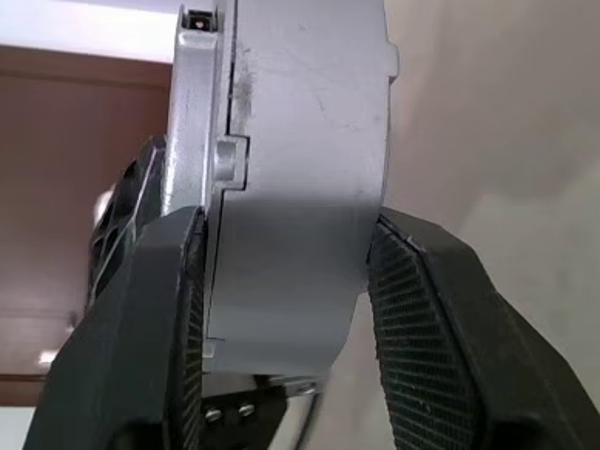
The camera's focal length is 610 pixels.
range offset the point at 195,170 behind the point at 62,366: 4.2 centimeters
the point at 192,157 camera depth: 10.5 centimeters
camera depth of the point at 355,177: 9.4 centimeters
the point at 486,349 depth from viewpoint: 6.9 centimeters
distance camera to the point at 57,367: 6.3 centimeters
